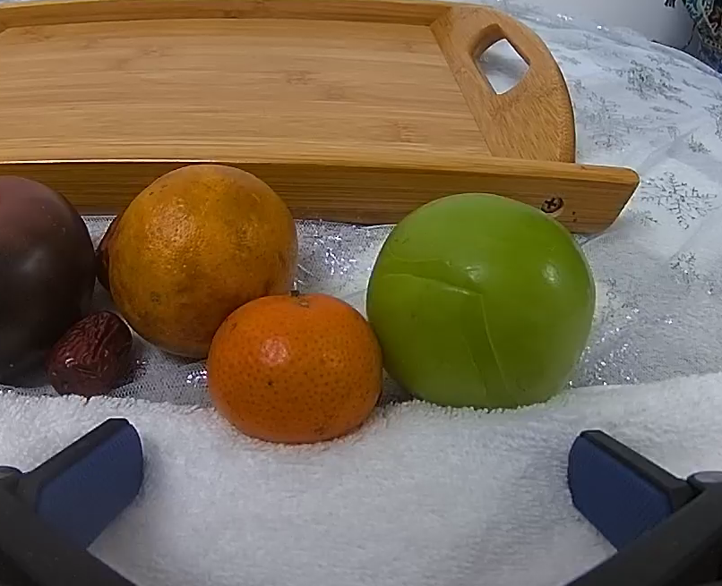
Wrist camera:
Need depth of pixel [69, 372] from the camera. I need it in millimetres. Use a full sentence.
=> Relative to the camera, pixel [69, 372] sits at a depth of 165 millimetres.
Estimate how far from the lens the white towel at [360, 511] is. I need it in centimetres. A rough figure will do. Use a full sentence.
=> In camera coordinates, the white towel at [360, 511] has a depth of 14 centimetres.
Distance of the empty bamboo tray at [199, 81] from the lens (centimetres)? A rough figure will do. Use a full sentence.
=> The camera is separated from the empty bamboo tray at [199, 81] by 32 centimetres.
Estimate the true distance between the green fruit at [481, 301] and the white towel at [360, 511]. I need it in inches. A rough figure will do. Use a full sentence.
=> From the green fruit at [481, 301] to the white towel at [360, 511] it is 2 inches.
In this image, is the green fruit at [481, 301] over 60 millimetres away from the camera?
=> Yep.
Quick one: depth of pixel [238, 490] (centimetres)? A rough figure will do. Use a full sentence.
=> The estimated depth of pixel [238, 490] from the camera is 14 centimetres.
